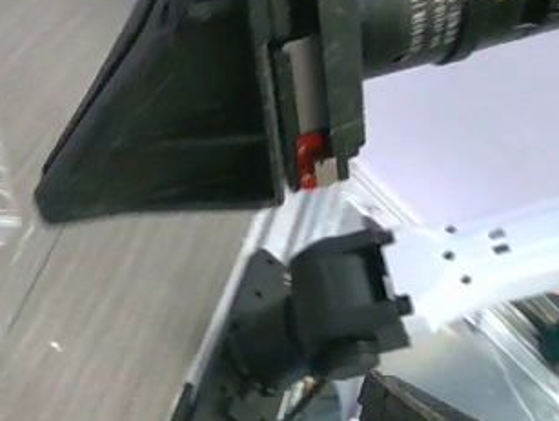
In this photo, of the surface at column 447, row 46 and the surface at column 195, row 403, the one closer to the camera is the surface at column 447, row 46.
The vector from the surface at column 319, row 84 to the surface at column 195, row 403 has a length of 0.341 metres.
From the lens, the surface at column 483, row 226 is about 0.462 metres away.
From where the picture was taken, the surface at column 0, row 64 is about 0.525 metres away.
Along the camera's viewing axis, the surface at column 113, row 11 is 0.650 metres out.
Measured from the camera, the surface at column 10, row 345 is 0.420 metres away.
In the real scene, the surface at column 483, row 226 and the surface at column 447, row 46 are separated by 0.259 metres, point to point.
